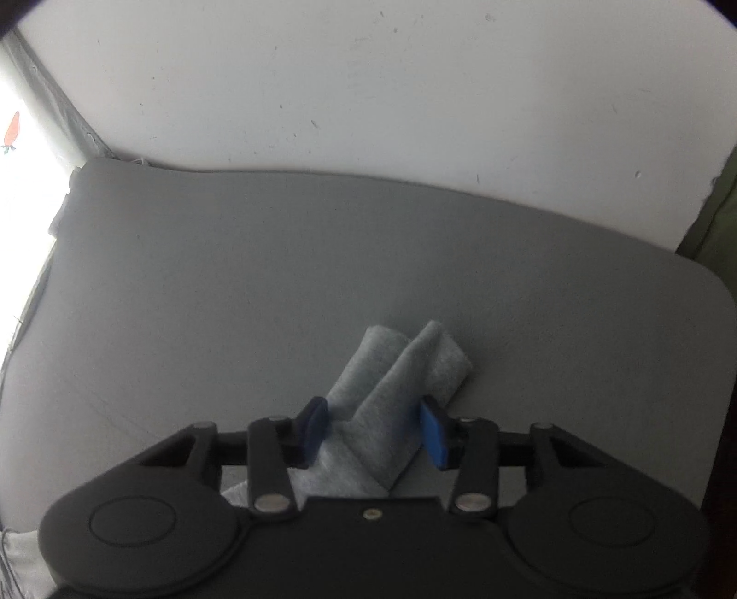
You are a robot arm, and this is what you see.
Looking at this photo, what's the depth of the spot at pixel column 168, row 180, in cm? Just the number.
32.0
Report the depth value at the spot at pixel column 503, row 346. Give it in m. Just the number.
0.164
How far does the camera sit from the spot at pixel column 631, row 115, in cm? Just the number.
11.2
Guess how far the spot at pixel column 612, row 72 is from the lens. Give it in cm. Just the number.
9.8
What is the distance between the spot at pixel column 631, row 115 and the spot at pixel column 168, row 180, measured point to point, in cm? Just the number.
42.4
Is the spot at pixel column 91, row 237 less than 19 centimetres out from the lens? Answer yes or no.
No
